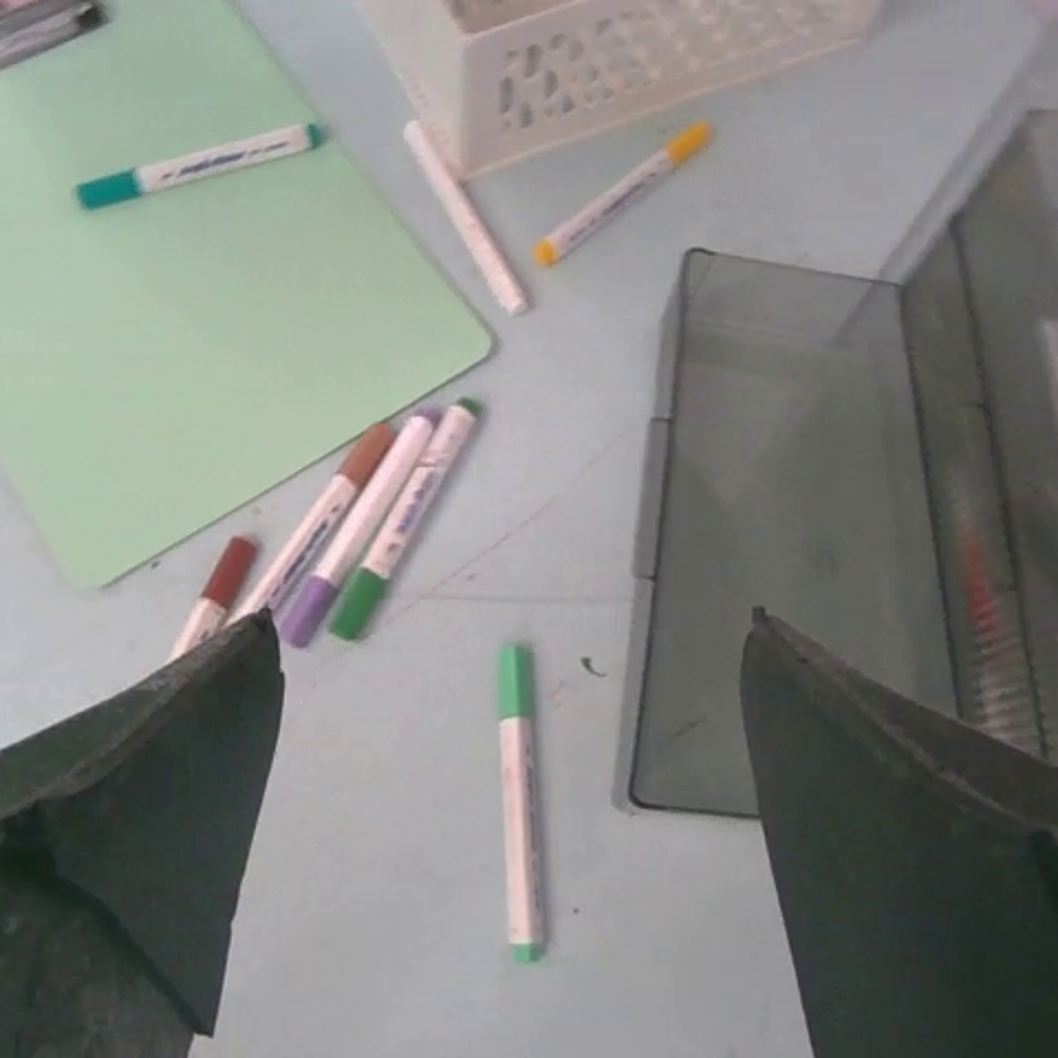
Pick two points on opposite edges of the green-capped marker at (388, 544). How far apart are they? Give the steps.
Real size: about 11.9 cm
Edge pixels: (340, 635), (466, 400)
Apparent size = sqrt((466 - 340)^2 + (635 - 400)^2) = 267 px
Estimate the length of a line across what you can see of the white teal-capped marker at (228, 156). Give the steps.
Real size: about 12.2 cm
Edge pixels: (80, 198), (320, 131)
Apparent size = sqrt((320 - 80)^2 + (198 - 131)^2) = 249 px
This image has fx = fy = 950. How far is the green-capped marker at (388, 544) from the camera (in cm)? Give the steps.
Distance = focal length * real size / apparent size = 950 * 11.9 / 267 = 42.3 cm
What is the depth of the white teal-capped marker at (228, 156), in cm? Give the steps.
Distance = focal length * real size / apparent size = 950 * 12.2 / 249 = 46.5 cm
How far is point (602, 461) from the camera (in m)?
0.441
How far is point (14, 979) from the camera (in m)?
0.070
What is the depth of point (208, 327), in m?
0.449
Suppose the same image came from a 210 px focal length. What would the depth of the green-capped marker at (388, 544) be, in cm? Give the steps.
Distance = focal length * real size / apparent size = 210 * 11.9 / 267 = 9.4 cm
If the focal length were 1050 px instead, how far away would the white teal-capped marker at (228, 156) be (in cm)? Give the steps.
Distance = focal length * real size / apparent size = 1050 * 12.2 / 249 = 51.4 cm
